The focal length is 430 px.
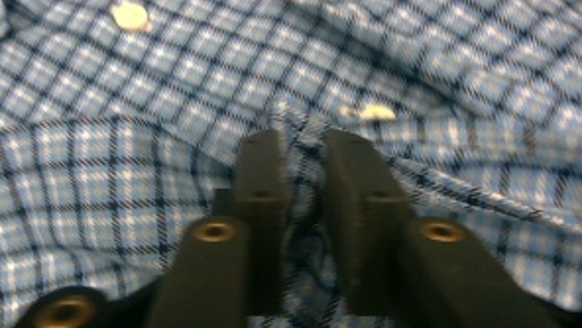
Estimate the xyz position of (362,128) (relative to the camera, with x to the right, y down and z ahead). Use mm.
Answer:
(18, -9, 111)

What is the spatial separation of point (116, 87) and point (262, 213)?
7.9cm

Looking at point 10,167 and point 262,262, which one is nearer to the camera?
point 262,262

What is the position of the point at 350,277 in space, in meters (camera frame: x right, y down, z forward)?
(0.011, 0.021, 0.079)

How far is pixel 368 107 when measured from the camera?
12.3cm

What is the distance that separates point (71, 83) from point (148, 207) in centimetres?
5.4

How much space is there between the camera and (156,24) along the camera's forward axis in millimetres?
136

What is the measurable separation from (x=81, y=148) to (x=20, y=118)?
3.8 centimetres

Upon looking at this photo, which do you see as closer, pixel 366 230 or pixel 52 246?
pixel 366 230

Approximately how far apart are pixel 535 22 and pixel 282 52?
0.076 m

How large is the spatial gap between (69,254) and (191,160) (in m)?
0.043

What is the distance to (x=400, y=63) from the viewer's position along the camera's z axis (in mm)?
124

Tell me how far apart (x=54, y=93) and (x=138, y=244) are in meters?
0.063

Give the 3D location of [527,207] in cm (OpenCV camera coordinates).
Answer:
(5.1, 0.9, 9.4)

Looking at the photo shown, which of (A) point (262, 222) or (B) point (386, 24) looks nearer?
(A) point (262, 222)

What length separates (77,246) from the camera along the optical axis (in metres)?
0.112

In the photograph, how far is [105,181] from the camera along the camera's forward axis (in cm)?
10.9

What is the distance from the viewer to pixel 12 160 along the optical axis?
0.112m

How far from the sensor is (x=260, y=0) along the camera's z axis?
0.455 feet

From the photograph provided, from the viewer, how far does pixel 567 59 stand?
0.126m

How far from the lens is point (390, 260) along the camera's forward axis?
0.077 m
